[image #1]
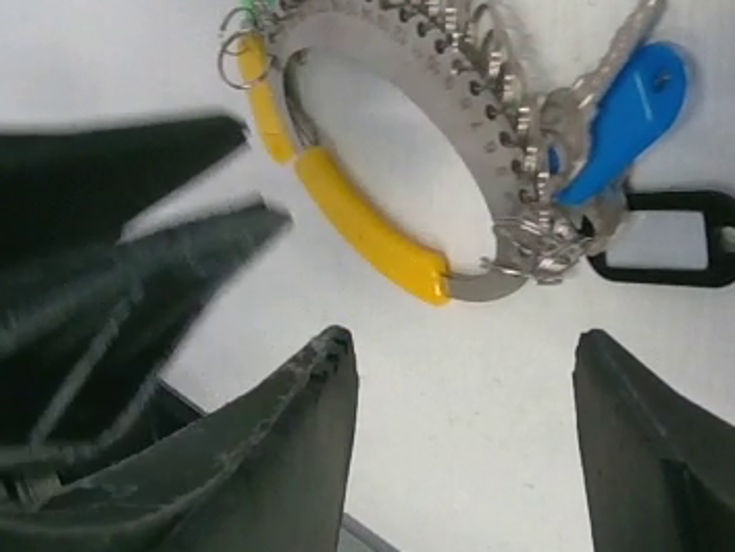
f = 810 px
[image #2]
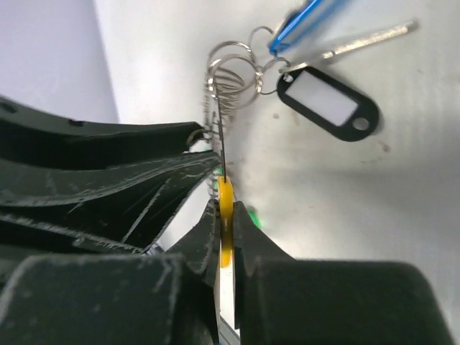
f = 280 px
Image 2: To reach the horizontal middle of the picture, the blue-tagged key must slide left.
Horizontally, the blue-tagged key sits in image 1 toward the right.
